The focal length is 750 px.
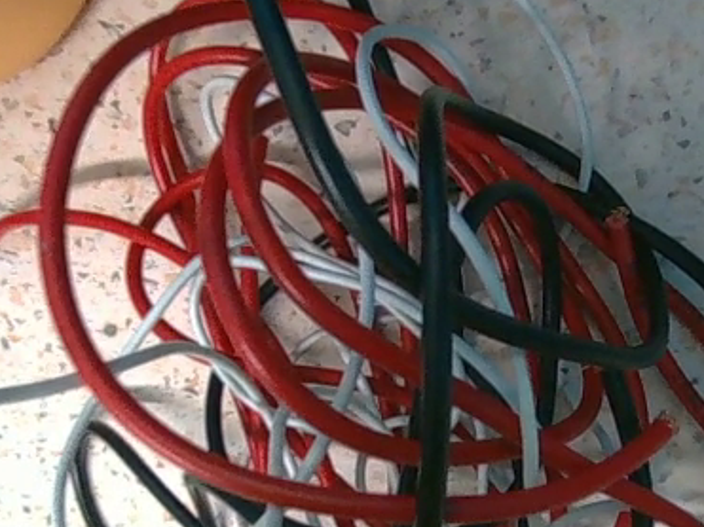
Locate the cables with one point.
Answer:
[397, 317]

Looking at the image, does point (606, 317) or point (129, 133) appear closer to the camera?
point (606, 317)

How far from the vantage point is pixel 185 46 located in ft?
0.530

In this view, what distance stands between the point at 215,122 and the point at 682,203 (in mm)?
93

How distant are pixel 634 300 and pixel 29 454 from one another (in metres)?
0.143

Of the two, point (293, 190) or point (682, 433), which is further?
point (293, 190)

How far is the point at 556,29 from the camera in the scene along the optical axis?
0.445ft

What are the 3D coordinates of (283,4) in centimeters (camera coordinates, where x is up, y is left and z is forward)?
(4.5, 1.2, 13.7)

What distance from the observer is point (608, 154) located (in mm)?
132

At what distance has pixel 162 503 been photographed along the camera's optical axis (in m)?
0.161

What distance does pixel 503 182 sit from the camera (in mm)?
118

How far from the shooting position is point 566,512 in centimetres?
13.0

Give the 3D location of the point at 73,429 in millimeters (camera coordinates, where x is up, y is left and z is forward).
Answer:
(-38, 64, 171)

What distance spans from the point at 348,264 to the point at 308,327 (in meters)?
0.023

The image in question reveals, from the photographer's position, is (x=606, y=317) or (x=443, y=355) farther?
(x=606, y=317)

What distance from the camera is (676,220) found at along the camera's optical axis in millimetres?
127

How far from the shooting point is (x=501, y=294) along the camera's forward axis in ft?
0.373

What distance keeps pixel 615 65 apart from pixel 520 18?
19 mm
